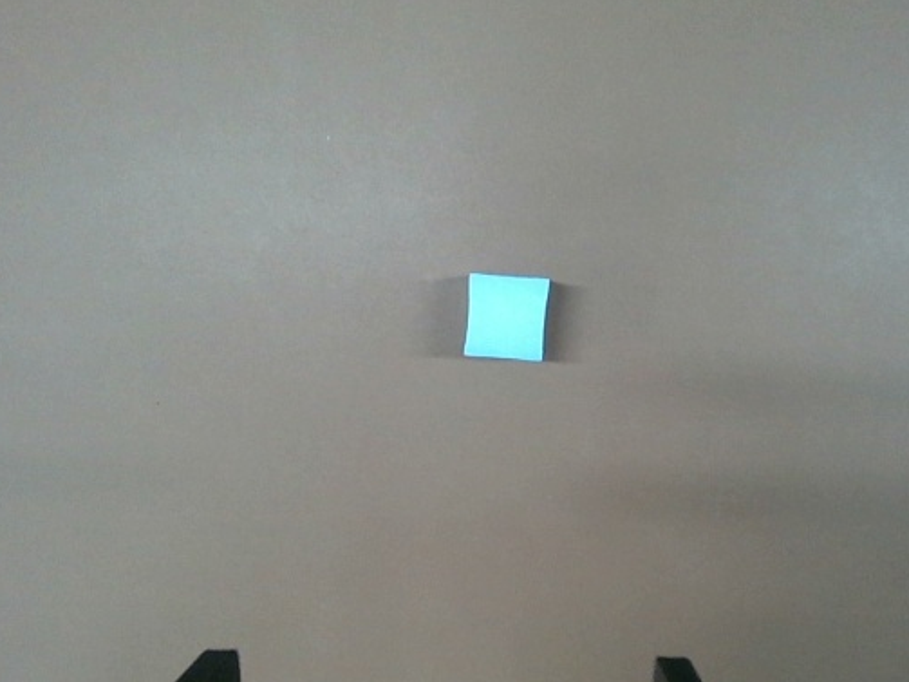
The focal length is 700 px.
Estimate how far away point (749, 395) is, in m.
0.578
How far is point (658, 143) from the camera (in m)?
0.544
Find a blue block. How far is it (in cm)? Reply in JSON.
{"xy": [508, 304], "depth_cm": 51.9}
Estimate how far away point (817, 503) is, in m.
0.592
